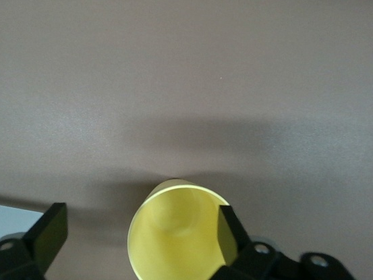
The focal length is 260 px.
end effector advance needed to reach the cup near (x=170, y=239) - 6.9 cm
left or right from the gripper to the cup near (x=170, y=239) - right
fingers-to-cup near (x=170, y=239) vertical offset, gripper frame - down: 5.3 cm
